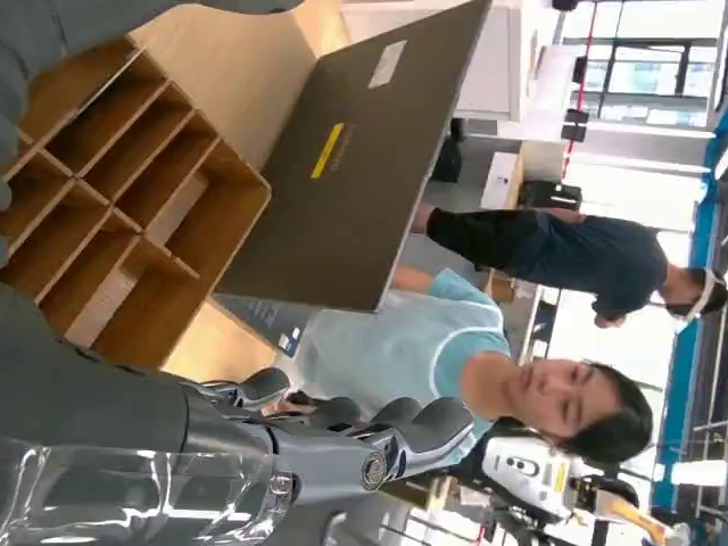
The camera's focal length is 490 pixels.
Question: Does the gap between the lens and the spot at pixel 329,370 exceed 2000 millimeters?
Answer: no

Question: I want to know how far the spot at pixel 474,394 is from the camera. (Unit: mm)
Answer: I'd say 958 millimeters.

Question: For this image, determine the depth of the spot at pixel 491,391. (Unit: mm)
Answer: It's 940 millimeters away.

